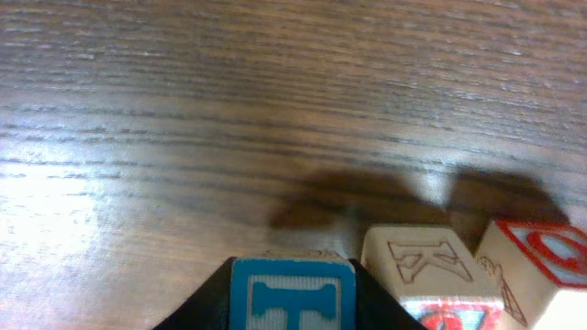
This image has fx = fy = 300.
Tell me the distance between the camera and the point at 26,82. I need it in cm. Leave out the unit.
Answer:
8.2
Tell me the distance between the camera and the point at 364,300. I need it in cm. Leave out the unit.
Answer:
6.8
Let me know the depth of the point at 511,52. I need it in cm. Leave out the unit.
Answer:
7.8
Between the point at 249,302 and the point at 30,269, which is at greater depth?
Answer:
point at 30,269
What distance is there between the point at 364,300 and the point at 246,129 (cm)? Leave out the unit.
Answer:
5.5
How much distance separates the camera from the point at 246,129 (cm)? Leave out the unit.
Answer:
8.7
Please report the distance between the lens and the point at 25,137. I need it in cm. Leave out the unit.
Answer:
8.9
